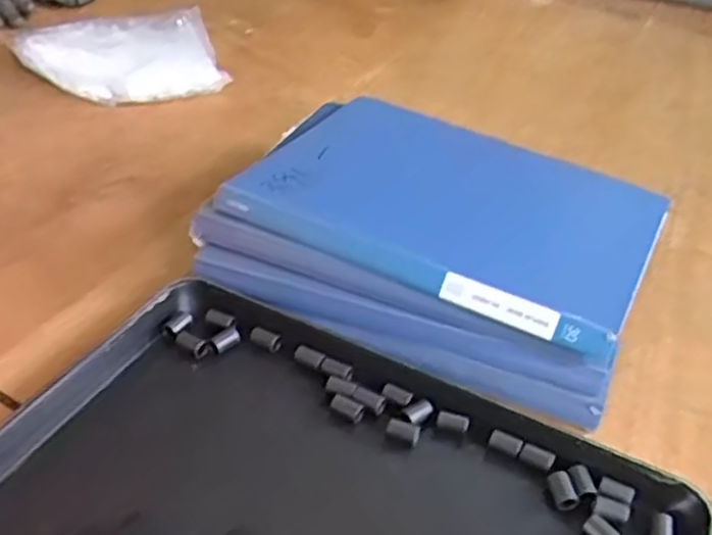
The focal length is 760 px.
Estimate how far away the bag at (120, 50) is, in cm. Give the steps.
Endpoints: (24, 66), (213, 46)
Real span ≈ 22.0 cm
Span in the image = √((213 − 24)² + (66 − 46)²) = 190 px
Distance from the camera = focal length × real span ÷ span in the image = 760 × 22.0 ÷ 190 = 88.0 cm
